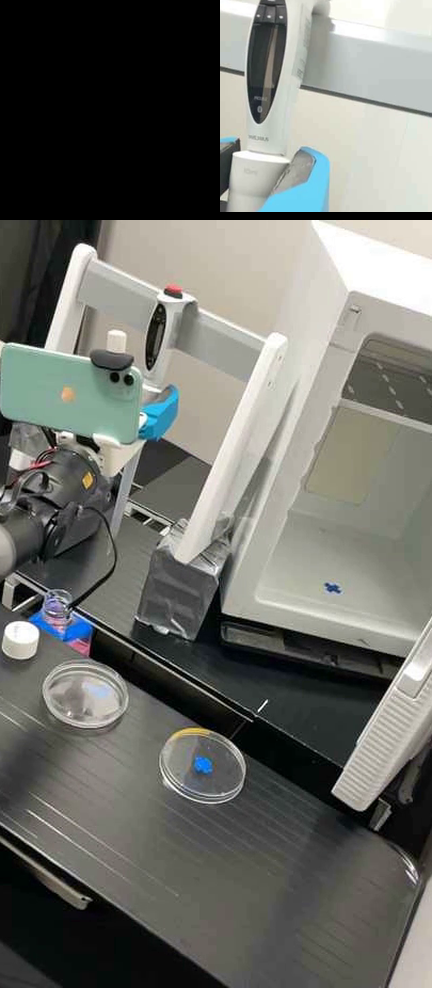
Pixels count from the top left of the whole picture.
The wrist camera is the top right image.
please estimate depth for the point at (320, 44)
(Unit: m) About 0.201m from the camera.
please estimate depth for the white pipette located at (290, 68)
(Unit: m) About 0.132m from the camera.
please estimate depth for the point at (392, 168)
(Unit: m) About 0.340m from the camera.
please estimate depth for the point at (334, 140)
(Unit: m) About 0.987m from the camera.
